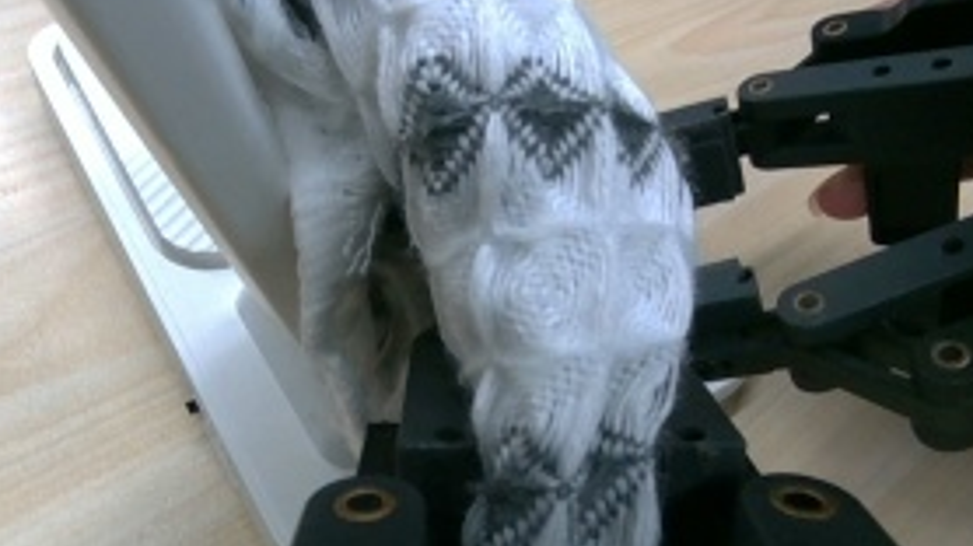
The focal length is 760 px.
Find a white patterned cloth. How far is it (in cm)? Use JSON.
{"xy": [463, 110], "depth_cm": 7.4}
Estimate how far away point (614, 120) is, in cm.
7.8
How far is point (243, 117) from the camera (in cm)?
8.1
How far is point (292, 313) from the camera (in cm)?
9.9
